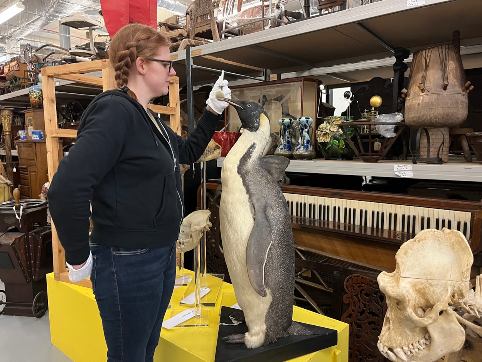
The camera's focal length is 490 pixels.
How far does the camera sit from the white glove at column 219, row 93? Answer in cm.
It's about 221.7 cm away.
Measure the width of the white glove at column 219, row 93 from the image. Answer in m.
The white glove at column 219, row 93: about 0.098 m.
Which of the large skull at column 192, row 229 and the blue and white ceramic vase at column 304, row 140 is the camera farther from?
That's the blue and white ceramic vase.
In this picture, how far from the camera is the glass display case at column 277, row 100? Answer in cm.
About 332.9 cm.
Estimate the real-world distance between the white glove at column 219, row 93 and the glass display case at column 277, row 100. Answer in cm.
117.4 cm
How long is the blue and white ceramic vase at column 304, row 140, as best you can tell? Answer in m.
It's about 0.263 m long.
